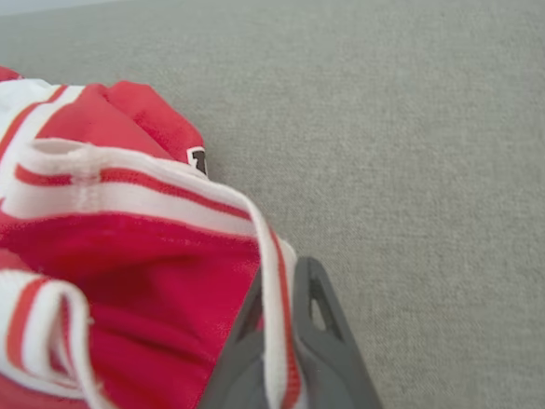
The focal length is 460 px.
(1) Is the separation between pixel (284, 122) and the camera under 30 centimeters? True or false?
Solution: true
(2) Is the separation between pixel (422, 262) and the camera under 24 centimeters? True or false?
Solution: true
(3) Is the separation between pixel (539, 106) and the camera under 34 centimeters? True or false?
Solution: true
